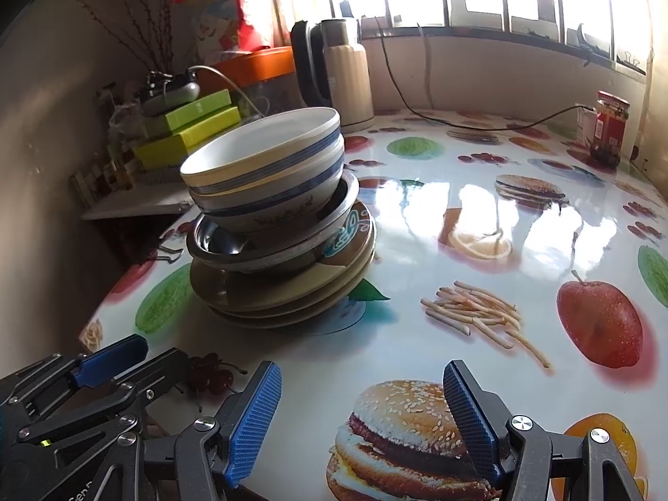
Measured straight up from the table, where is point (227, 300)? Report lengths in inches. 1.2 inches
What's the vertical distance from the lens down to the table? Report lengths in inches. 5.8 inches
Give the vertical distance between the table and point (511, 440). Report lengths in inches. 2.4 inches
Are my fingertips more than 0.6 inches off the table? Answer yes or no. Yes
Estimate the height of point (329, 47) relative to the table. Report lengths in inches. 6.9 inches
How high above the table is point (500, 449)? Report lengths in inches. 2.5 inches
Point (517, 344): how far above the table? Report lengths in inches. 0.0 inches
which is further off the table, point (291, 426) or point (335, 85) Point (335, 85)
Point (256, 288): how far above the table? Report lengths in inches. 1.2 inches
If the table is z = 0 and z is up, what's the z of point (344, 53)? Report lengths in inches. 6.3 inches
